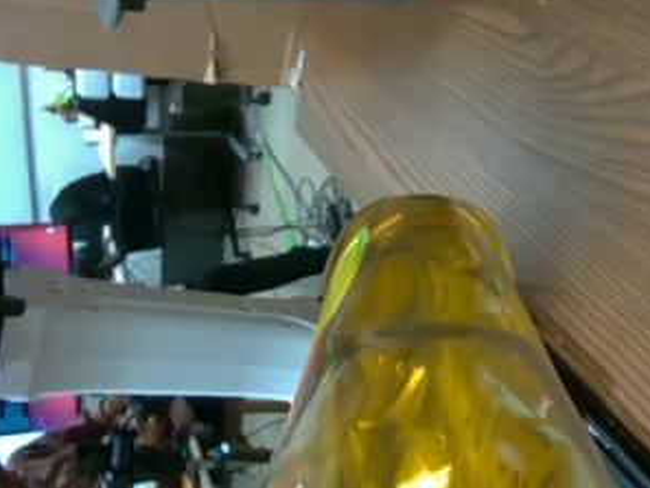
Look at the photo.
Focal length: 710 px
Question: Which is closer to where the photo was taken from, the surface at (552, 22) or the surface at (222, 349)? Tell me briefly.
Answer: The closer one is the surface at (222, 349).

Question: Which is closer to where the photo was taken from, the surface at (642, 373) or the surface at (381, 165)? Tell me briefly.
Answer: The closer one is the surface at (642, 373).

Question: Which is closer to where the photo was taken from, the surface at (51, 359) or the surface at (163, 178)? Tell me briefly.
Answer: The closer one is the surface at (51, 359).

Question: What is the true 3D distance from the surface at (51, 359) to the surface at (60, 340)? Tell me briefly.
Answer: About 0.012 m.

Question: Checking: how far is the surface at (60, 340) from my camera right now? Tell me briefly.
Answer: That's 0.396 m.

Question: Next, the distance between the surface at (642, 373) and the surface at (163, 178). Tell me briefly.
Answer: 2.976 m

